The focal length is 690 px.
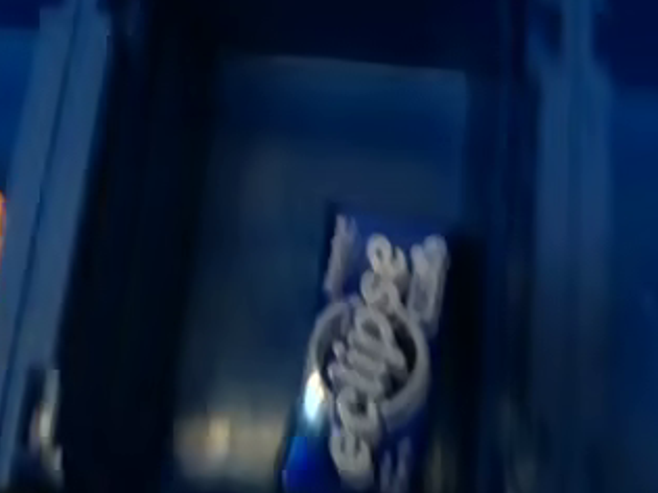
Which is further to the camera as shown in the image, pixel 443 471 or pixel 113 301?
pixel 443 471

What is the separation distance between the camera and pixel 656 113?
0.218 m

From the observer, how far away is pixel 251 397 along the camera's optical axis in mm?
196

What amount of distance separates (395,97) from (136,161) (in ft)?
0.305

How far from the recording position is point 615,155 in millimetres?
215

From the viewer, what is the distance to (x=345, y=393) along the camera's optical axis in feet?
0.575

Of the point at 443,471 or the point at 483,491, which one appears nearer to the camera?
the point at 483,491

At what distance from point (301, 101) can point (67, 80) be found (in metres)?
0.093

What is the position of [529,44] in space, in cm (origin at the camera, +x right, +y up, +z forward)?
(4.4, 4.3, 14.8)

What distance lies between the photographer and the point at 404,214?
210 millimetres

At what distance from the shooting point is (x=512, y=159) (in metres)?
0.160

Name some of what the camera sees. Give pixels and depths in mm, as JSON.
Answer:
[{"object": "blue pack", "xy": [370, 351], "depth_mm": 178}]

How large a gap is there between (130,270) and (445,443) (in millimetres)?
92

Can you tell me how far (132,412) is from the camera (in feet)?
0.546

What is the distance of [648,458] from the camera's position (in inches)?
7.51

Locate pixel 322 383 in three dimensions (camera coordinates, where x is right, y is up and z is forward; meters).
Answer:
(-0.001, -0.036, 0.176)

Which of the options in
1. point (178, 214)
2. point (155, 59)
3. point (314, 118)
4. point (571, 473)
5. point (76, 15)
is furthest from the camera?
point (314, 118)

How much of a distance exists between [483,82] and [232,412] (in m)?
0.123
